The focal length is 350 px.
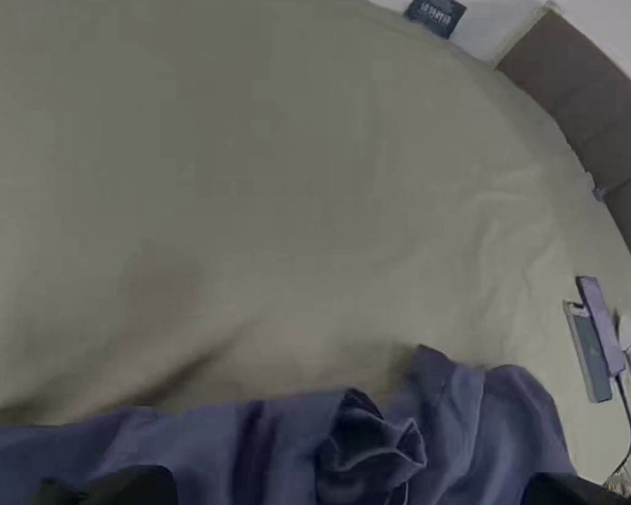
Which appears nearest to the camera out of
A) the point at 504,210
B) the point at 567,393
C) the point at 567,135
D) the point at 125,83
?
the point at 125,83

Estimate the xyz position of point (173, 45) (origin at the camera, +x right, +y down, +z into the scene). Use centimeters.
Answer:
(-14.7, -21.7, 30.5)

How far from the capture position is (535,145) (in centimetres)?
61.2

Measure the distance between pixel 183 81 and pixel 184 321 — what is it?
22.1 centimetres

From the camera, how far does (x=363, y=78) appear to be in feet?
1.39

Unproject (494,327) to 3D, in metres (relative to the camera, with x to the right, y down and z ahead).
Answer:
(0.168, 0.066, 0.290)

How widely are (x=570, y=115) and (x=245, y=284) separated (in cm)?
98.5

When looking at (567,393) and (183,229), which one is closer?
(183,229)

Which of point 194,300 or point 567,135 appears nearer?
point 194,300

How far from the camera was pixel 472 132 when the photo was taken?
19.25 inches

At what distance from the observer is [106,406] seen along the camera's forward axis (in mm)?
136

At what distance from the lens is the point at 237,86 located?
0.30 meters

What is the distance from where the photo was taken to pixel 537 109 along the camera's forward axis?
31.14 inches

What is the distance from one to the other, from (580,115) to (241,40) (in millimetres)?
860

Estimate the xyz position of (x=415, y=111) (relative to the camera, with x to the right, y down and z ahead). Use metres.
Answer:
(0.127, -0.192, 0.432)

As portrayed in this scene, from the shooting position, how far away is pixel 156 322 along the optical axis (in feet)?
0.56

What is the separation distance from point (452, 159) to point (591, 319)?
309mm

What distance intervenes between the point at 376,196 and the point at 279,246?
114mm

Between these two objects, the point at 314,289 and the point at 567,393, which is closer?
the point at 314,289

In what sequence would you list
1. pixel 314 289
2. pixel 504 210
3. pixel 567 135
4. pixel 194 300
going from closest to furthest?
1. pixel 194 300
2. pixel 314 289
3. pixel 504 210
4. pixel 567 135

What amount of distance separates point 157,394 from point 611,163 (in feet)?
3.17

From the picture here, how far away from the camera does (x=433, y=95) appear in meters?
0.50

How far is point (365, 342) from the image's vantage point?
0.22m
